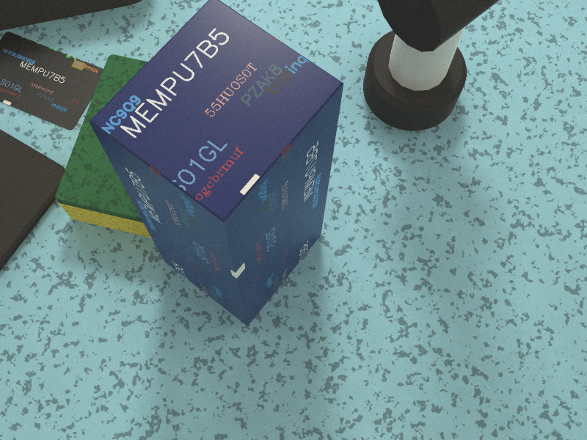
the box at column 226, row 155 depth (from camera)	28.8 centimeters
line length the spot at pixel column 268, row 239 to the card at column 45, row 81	25.9 centimeters
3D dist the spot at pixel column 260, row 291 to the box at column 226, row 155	15.5 centimeters
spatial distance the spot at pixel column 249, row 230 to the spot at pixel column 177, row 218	3.7 centimeters
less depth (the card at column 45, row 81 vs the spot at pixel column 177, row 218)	the spot at pixel column 177, row 218
